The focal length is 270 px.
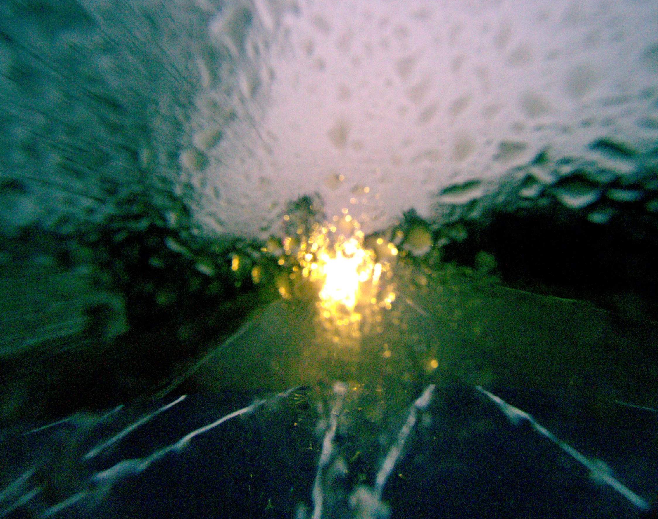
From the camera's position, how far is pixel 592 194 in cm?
1147

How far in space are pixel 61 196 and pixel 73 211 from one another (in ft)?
4.90

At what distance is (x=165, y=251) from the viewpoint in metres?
7.59

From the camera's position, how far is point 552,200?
14.5 m

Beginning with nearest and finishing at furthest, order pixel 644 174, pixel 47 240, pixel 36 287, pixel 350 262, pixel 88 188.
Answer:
pixel 47 240, pixel 88 188, pixel 644 174, pixel 350 262, pixel 36 287

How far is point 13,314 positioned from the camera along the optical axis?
17.4m

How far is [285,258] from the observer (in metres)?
20.1

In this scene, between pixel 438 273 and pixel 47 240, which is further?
pixel 438 273

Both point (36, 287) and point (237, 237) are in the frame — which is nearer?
point (237, 237)

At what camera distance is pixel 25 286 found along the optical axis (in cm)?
3230

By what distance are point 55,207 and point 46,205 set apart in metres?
0.20

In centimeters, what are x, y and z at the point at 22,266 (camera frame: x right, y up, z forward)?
(-7139, -148, 6632)

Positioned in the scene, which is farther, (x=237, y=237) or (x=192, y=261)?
(x=237, y=237)

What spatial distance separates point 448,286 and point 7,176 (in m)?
13.1

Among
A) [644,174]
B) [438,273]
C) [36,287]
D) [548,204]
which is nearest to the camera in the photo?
[644,174]

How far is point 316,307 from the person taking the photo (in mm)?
7795

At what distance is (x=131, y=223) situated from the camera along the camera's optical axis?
287 inches

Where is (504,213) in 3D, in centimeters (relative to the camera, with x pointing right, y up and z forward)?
(1139, 294, 1650)

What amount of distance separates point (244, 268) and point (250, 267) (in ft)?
4.35

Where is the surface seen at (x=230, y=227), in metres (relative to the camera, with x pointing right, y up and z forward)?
(-4.85, 1.61, 13.48)

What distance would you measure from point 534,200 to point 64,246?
65.5 ft

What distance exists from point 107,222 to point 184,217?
201cm

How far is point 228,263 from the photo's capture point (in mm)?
12332
